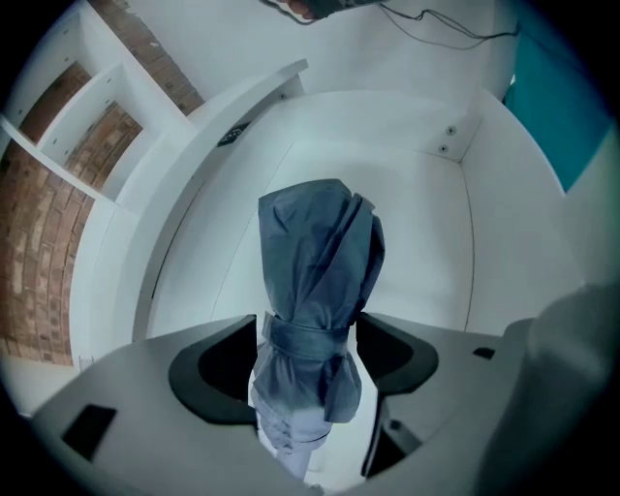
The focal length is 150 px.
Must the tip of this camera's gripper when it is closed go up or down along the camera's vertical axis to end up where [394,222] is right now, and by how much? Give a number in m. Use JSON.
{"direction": "up", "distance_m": 0.081}

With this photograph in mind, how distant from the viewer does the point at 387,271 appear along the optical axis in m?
0.142

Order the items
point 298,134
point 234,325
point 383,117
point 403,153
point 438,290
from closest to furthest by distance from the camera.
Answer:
point 234,325, point 438,290, point 383,117, point 403,153, point 298,134

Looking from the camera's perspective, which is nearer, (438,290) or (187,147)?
(187,147)

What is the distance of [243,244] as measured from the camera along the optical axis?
182 mm

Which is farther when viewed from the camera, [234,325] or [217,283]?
[217,283]

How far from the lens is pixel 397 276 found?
0.453 feet

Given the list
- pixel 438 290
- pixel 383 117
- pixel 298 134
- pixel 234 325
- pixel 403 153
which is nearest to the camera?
pixel 234 325

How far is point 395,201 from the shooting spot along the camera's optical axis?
0.162m

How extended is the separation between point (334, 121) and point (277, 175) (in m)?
0.120

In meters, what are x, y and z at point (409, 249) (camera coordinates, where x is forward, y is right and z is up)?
(0.143, 0.110, -0.004)

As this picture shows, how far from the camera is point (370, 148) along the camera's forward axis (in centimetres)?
19.3

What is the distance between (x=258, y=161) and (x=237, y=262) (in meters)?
0.143

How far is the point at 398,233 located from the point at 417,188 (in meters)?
0.074

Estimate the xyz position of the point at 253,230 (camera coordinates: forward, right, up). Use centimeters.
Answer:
(18.7, -7.4, 2.1)

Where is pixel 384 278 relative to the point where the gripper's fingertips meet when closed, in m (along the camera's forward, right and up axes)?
(0.031, 0.070, 0.019)

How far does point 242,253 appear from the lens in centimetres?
17.8

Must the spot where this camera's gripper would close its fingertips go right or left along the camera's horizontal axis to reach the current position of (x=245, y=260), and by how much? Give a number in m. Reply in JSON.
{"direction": "left", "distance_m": 0.087}

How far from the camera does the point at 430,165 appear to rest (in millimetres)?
160

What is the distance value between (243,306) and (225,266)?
2.25 inches

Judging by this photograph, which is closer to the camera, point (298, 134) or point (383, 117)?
point (383, 117)

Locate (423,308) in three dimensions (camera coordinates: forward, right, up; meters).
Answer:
(0.122, 0.118, -0.065)

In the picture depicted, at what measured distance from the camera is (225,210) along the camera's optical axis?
0.536 feet

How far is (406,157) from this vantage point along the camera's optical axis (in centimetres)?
17.5

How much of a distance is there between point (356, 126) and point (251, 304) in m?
0.278

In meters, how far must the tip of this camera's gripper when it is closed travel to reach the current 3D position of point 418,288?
0.108
